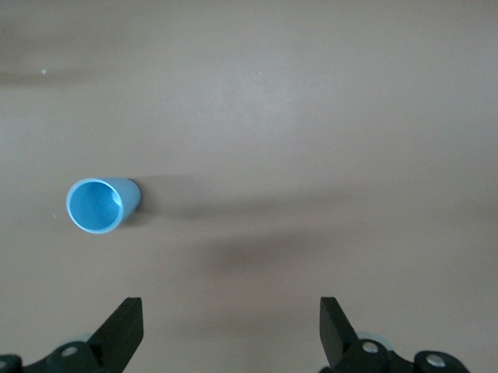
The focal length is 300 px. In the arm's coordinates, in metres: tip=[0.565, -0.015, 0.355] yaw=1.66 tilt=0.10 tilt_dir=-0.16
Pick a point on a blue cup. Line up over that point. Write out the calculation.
Blue cup: pixel (99, 203)
Going straight down, the gripper lands at: (250, 187)
Gap right in the image ~ -0.247 m
Gap up in the image ~ -0.016 m
Image right, in the arm's axes = (cos(yaw), sin(yaw)) = (cos(1.66), sin(1.66)) = (-0.089, 0.996)
Image up, in the arm's axes = (-sin(yaw), cos(yaw)) = (-0.996, -0.089)
Move = gap right * image right + gap up * image up = -0.247 * (-0.089, 0.996) + (-0.016) * (-0.996, -0.089) = (0.038, -0.245) m
New position = tip + move = (0.565, -0.015) + (0.038, -0.245) = (0.603, -0.260) m
Length of the move = sqrt(0.038**2 + (-0.245)**2) = 0.248 m
Already lined up (within 0.02 m)? 0.248 >= 0.02, so no
